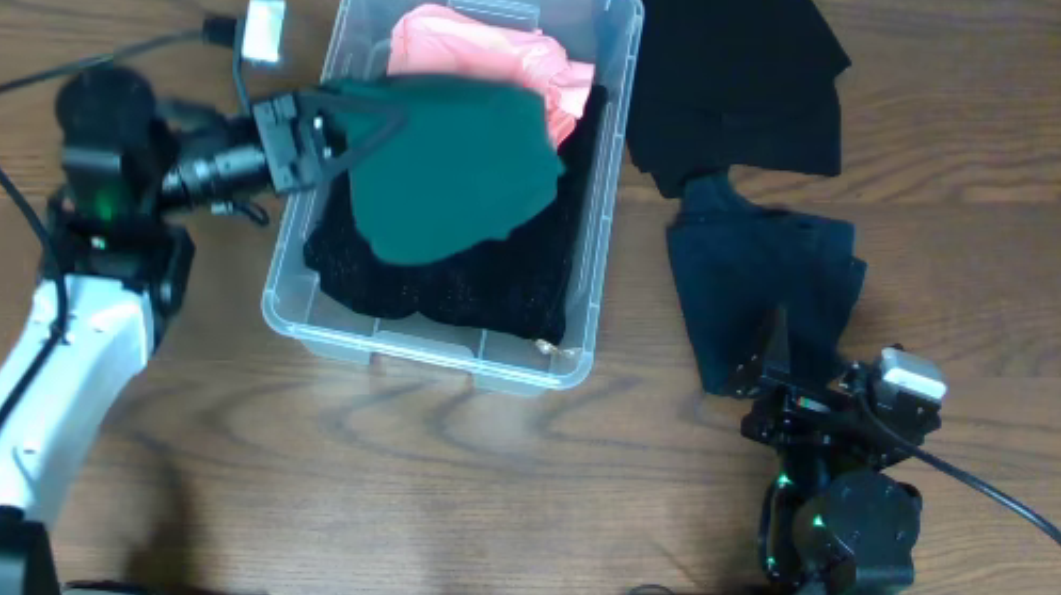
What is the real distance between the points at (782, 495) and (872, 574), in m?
0.119
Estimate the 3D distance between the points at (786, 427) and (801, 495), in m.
0.054
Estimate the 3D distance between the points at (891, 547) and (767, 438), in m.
0.158
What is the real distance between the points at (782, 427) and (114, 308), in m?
0.476
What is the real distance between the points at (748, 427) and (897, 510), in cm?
14.7
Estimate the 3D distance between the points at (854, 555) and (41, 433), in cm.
46.3
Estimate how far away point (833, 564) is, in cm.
60.2
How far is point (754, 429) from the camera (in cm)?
72.3
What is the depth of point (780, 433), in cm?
71.6
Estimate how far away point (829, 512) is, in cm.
58.6
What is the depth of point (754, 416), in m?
0.725
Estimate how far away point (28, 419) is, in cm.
48.3
